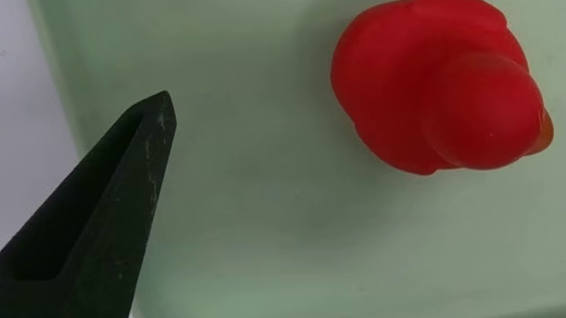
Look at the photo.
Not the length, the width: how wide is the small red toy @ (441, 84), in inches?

1.8

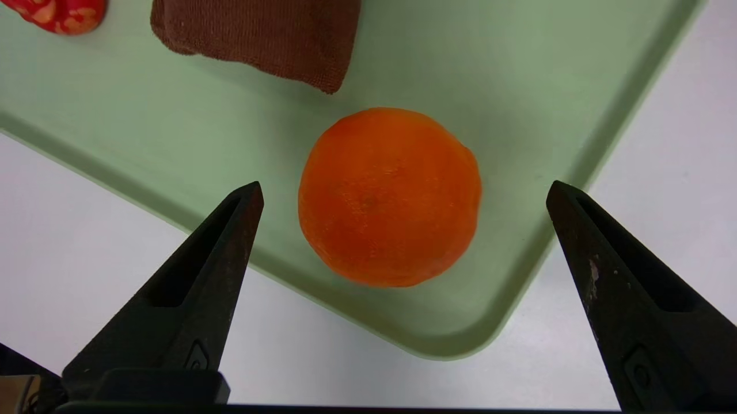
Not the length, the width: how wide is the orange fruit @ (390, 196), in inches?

2.7

